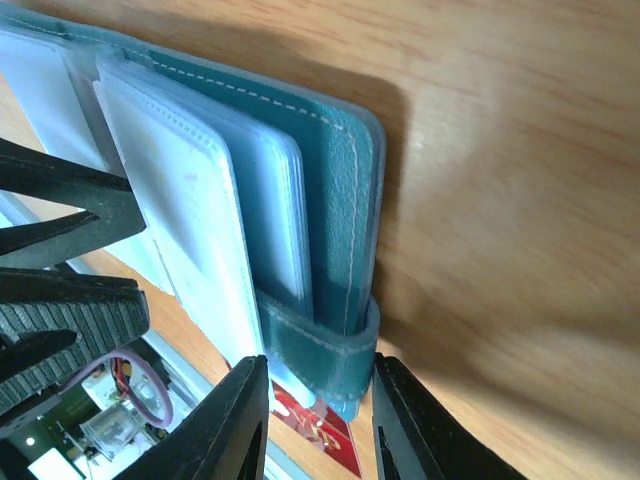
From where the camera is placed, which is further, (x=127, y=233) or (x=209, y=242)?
(x=127, y=233)

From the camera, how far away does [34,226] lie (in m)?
0.127

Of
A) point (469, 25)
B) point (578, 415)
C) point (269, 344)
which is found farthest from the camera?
point (269, 344)

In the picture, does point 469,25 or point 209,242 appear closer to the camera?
point 469,25

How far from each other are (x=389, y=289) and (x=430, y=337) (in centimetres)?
1.4

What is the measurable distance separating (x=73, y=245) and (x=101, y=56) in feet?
0.213

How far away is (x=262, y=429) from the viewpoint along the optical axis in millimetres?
91

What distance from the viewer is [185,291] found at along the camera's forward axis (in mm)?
128

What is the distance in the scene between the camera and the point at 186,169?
0.248 ft

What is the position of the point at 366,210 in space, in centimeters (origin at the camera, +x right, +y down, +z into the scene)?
(0.8, -0.4, 6.6)

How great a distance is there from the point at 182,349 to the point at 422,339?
0.712 feet

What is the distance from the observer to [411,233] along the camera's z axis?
7.1 cm

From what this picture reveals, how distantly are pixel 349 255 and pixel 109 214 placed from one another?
0.086 m

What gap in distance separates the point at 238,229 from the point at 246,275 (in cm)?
1.2

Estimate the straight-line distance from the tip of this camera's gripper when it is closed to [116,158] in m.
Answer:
0.086

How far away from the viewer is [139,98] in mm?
78

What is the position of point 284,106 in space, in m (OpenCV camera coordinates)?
(-0.005, -0.022, 0.066)

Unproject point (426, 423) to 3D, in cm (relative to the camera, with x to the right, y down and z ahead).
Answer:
(1.7, 2.9, 6.1)

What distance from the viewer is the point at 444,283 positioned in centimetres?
7.3

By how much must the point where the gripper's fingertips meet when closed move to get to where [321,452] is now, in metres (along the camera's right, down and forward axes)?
(0.001, 0.070, 0.092)

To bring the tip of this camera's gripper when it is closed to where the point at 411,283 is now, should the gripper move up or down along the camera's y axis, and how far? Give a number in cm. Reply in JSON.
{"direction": "up", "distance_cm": 2.5}

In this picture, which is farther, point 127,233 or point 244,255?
point 127,233

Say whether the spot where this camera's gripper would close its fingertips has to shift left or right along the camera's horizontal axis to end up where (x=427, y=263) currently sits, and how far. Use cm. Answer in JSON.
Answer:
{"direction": "right", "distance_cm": 2.0}

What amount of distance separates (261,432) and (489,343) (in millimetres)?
54

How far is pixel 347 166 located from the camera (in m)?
0.063

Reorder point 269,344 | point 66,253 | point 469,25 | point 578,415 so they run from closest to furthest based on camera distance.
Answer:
point 469,25, point 578,415, point 269,344, point 66,253

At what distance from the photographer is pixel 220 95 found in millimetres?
76
